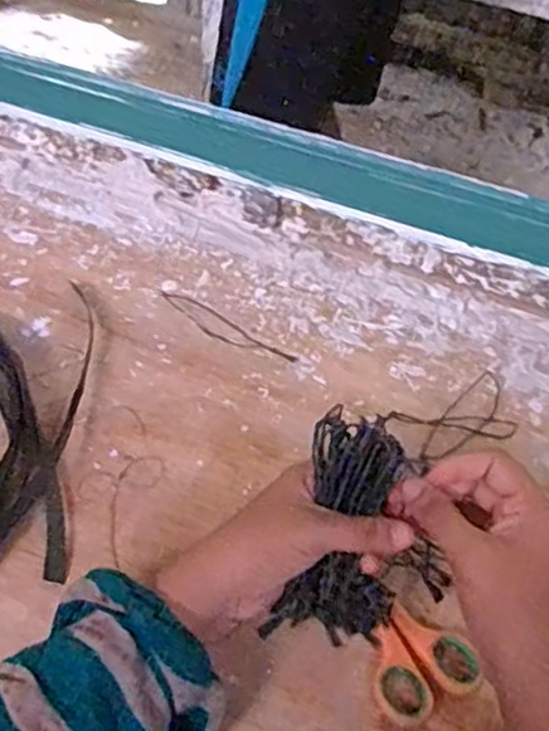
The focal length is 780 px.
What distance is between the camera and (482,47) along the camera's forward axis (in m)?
2.314

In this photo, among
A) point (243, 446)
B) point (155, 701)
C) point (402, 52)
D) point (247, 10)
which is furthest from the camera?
point (402, 52)

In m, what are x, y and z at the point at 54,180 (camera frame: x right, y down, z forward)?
(-0.212, -0.179, 0.733)

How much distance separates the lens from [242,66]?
1.146m

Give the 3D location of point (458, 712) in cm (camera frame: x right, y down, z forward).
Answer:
(10.0, 18.9, 44.4)

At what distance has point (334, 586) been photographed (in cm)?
43.6

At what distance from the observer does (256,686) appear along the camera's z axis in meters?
0.448

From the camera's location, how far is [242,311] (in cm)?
64.6

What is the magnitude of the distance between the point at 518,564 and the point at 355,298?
31.6 cm

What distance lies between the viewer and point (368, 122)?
2339mm

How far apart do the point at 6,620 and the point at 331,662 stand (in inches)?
7.48

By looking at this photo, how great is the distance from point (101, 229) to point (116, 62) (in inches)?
81.56

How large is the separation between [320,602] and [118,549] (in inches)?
5.39

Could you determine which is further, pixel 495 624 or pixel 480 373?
pixel 480 373

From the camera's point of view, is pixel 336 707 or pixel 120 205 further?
pixel 120 205

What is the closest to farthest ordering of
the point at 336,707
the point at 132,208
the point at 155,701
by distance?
1. the point at 155,701
2. the point at 336,707
3. the point at 132,208

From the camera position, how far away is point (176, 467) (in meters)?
0.543

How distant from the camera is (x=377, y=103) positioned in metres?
2.356

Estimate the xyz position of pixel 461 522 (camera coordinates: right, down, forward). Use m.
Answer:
(0.094, 0.079, 0.406)

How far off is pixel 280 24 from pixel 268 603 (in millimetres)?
923

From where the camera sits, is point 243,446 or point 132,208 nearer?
point 243,446

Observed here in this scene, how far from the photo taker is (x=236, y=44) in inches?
44.72

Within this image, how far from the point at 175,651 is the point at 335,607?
0.092 metres
